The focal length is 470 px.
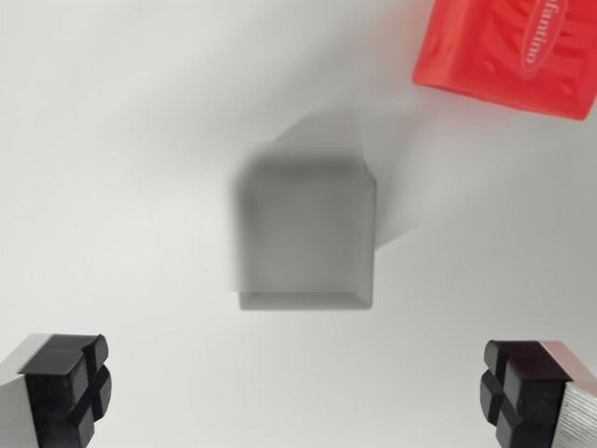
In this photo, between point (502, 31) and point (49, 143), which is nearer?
point (502, 31)

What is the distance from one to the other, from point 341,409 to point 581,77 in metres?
0.203

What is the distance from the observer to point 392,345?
259mm

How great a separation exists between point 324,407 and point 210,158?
0.154 metres

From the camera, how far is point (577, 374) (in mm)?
95

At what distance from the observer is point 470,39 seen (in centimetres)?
16.3

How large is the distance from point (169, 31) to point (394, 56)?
0.101 meters

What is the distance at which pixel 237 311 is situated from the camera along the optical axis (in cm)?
25.3

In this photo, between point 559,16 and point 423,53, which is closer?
point 559,16

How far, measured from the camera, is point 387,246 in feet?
0.792

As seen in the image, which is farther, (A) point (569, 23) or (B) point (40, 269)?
(B) point (40, 269)

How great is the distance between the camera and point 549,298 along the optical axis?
9.82 inches

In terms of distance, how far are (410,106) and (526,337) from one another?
0.458ft

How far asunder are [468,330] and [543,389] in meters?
0.169

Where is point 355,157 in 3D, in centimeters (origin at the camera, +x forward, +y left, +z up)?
(22.8, -2.5, 3.3)

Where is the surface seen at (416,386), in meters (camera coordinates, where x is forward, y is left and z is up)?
(0.266, -0.063, -0.091)

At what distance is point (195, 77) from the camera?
21.7 cm

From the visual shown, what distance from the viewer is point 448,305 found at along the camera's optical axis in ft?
0.824

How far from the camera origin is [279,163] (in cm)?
22.9

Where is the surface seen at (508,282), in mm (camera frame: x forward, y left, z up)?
(247, -106, -30)

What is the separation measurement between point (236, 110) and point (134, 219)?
2.97 inches

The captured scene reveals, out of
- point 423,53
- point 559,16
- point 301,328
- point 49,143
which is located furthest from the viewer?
point 301,328

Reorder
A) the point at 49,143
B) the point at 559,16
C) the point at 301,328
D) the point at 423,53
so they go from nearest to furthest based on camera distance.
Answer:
1. the point at 559,16
2. the point at 423,53
3. the point at 49,143
4. the point at 301,328
